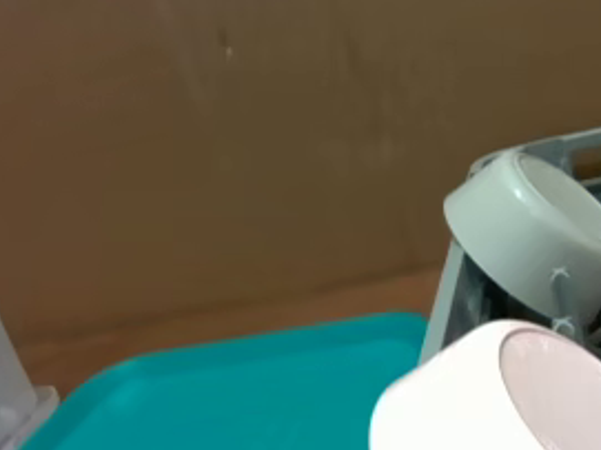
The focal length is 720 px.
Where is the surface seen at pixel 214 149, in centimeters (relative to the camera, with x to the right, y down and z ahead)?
(-7.2, -6.6, 67.4)

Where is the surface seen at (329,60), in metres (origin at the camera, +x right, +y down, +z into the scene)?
(0.027, -0.134, 0.612)

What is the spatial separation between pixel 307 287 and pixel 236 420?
0.21 meters

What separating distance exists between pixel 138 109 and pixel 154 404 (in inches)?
10.24

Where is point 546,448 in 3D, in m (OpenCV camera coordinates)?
(0.071, 0.065, 0.197)

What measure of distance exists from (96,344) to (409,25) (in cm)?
43.4

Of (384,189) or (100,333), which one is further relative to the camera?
(100,333)

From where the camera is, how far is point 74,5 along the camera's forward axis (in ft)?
2.17

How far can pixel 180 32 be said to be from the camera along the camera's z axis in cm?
64.2

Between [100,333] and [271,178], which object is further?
[100,333]

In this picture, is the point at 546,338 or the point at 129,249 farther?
the point at 129,249

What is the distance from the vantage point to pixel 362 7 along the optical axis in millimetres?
587

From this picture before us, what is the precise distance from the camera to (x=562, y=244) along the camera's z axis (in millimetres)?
370

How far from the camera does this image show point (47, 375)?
0.72 metres

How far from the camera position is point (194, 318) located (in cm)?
73.9

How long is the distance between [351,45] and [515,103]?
14.1cm

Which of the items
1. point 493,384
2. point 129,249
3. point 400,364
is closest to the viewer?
point 493,384

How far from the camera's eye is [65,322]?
80.6 centimetres

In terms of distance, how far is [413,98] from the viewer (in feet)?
1.97

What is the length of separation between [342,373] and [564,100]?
0.28 m

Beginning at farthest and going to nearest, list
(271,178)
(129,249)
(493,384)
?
(129,249) → (271,178) → (493,384)

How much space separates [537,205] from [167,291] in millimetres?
459

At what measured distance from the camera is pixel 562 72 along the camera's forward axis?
0.56 meters
